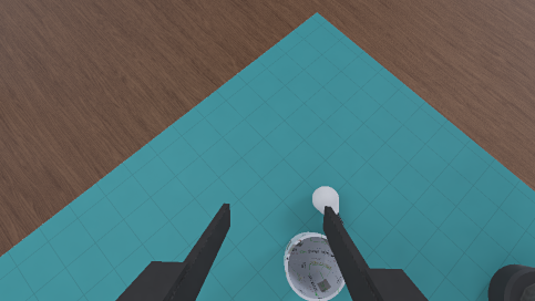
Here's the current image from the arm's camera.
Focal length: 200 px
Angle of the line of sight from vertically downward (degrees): 18
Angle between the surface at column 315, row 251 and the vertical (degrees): 90
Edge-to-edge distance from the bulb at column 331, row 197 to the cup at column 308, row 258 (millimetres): 15
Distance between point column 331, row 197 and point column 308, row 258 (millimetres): 84
